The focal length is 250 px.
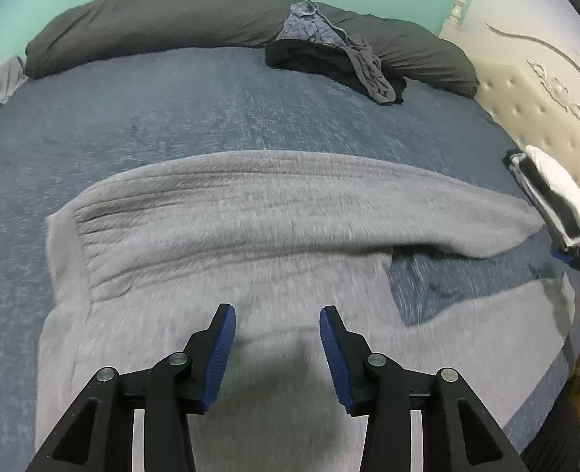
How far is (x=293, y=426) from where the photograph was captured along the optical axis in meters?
0.16

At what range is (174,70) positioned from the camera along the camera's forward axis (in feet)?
1.45

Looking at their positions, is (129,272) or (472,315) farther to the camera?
(472,315)

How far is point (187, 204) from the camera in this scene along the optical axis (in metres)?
0.24

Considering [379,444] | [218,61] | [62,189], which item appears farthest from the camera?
[218,61]

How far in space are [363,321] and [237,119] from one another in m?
0.34

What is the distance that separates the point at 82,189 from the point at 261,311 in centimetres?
26.4

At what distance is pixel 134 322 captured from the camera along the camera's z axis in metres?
0.18

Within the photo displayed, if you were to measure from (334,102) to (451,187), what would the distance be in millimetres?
291

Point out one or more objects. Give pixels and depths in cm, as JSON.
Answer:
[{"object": "grey garment", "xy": [234, 226], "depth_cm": 23.0}]

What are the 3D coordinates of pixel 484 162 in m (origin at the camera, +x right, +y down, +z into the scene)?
(0.560, -0.211, 0.546)

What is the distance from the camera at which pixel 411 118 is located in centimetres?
54.5

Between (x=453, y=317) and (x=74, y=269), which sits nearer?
(x=74, y=269)

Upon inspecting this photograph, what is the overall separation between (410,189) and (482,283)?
19.3 centimetres

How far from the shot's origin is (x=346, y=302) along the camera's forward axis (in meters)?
0.23

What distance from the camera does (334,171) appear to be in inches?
12.48

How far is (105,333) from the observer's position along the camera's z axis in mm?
162

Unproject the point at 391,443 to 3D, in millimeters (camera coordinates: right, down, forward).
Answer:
(26, 51, 43)
